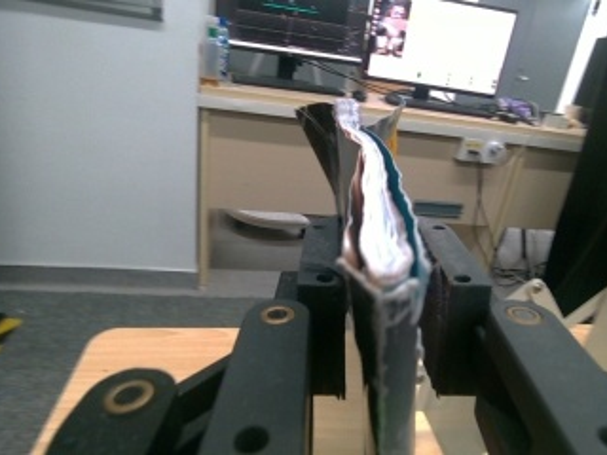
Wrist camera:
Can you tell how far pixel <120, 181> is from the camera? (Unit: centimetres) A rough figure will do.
The camera is 143 centimetres from pixel <120, 181>.
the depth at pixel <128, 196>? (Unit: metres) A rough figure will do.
1.46 metres or so.
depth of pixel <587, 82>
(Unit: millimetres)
I'd estimate 2108 millimetres.
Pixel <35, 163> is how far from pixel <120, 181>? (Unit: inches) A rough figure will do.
Just about 10 inches.
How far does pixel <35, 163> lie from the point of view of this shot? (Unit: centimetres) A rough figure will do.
Around 138 centimetres.
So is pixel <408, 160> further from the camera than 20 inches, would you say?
yes
